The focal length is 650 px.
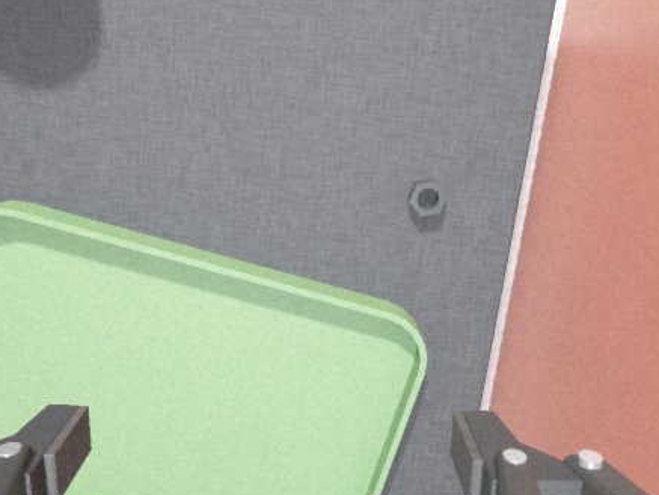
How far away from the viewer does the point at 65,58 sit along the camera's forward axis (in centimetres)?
36.2

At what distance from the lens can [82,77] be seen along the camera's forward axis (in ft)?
1.20

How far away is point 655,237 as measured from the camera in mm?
815

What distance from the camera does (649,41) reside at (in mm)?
872

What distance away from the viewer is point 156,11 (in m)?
0.35

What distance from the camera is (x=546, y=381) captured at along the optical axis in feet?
3.67

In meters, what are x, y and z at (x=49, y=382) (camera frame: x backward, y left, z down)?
(-0.417, 0.181, 0.087)

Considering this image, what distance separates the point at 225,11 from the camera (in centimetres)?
35.6

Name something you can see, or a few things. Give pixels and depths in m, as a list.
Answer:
- tray (177, 382): 0.418 m
- nut (430, 207): 0.383 m

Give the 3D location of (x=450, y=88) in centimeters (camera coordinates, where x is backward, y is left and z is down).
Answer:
(-37.0, -6.9, -9.1)

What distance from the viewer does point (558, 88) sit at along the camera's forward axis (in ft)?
3.88

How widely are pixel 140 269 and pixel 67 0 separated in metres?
0.16
